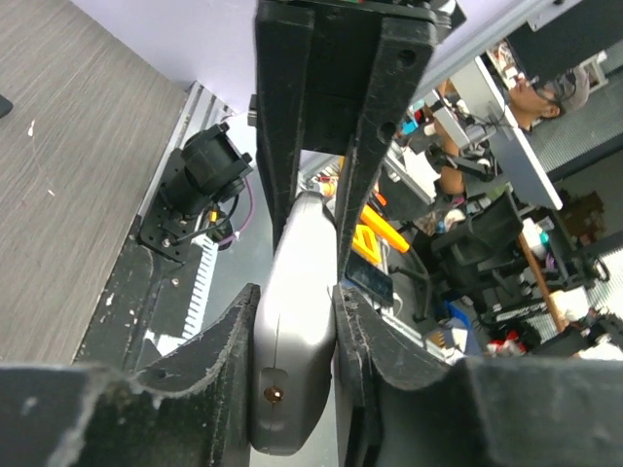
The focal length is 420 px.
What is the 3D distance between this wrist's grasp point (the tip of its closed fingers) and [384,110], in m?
0.085

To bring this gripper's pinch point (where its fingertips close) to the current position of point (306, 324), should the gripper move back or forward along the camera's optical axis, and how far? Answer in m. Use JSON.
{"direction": "back", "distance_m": 0.043}

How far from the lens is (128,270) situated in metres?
0.506

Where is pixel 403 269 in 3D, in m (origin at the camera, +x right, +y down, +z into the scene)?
(0.624, 0.249, 2.860)

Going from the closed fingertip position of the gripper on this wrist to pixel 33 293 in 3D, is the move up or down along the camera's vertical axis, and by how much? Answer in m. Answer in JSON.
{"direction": "down", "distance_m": 0.041}

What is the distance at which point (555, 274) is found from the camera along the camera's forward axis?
2759 millimetres

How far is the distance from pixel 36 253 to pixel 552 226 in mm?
3241

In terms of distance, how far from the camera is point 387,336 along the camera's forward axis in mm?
91

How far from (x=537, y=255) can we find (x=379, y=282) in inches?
91.09

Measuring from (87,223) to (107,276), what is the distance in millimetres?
71

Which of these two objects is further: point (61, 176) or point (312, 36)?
point (61, 176)

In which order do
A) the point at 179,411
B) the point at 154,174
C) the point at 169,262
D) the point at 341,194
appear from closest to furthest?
the point at 179,411 < the point at 341,194 < the point at 169,262 < the point at 154,174

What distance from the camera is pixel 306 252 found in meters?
0.143

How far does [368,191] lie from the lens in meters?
0.200

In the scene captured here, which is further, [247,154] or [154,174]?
[154,174]

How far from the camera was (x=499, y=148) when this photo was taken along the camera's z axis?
0.996 meters

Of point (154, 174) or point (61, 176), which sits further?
point (154, 174)

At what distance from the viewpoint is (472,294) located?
3.329 m

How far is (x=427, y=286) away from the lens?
10.085ft

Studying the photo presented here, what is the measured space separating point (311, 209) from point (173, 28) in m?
0.683

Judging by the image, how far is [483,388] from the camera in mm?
33

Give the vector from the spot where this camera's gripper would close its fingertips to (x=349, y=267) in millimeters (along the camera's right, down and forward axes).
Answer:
(85, 52, 740)

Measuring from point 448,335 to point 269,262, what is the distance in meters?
2.284

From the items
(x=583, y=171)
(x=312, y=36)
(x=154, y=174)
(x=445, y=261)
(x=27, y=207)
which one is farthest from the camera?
(x=583, y=171)

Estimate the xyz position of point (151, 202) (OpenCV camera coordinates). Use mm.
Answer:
(-222, -42, 580)

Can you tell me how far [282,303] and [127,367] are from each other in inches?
15.98

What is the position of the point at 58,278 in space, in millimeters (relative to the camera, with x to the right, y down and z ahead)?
(-268, 48, 442)
